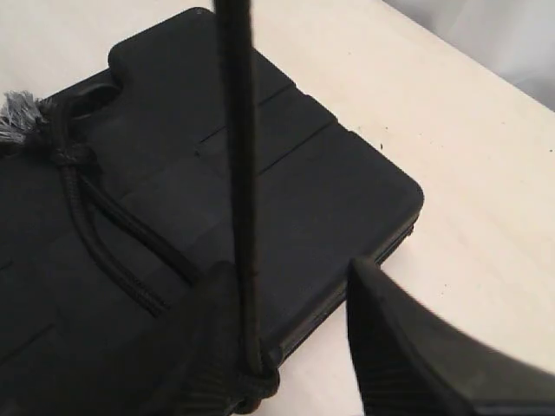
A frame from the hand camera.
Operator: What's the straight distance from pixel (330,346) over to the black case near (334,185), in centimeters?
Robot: 9.6 cm
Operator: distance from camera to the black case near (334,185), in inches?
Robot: 9.2 in
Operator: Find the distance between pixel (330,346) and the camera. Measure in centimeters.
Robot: 25.3 cm
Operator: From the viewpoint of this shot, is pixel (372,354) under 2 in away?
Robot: nope
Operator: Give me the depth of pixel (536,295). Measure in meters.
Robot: 0.285 m
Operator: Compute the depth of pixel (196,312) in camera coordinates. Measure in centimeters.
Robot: 8.7 cm
